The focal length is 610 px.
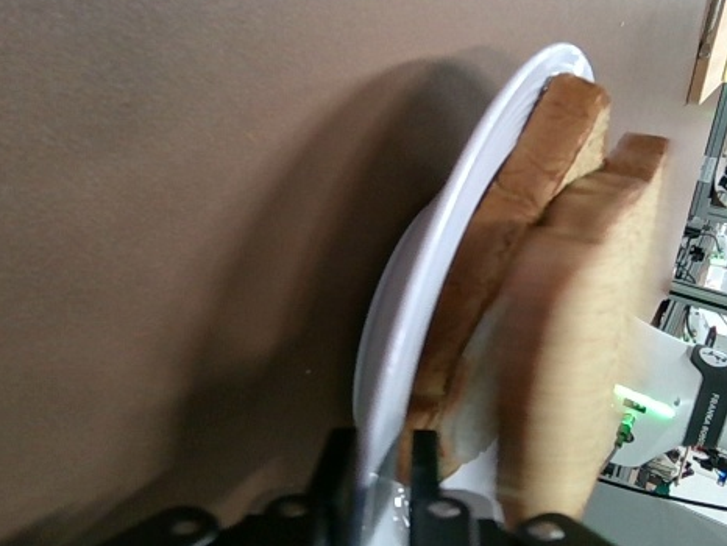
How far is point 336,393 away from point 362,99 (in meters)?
0.091

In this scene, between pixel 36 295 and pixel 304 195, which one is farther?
pixel 304 195

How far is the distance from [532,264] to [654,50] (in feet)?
1.358

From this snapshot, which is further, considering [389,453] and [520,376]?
[520,376]

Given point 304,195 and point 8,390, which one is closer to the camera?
point 8,390

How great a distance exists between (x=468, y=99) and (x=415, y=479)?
138mm

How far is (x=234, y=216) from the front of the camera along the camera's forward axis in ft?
0.446

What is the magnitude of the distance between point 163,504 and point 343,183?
90 mm

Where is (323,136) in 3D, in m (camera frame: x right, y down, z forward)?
(-0.010, -0.034, 0.153)

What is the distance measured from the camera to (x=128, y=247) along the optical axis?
11.6 centimetres

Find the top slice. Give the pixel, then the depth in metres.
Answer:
[574,345], 0.162 metres

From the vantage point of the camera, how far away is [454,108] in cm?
20.7

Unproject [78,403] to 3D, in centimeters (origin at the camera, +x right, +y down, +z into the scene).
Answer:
(-5.2, 2.4, 11.7)

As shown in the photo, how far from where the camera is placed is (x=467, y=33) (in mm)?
200

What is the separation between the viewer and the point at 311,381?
0.181m

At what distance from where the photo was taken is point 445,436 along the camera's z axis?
177 mm

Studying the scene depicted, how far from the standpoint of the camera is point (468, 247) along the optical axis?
17.5 centimetres

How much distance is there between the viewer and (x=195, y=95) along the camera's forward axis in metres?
0.118
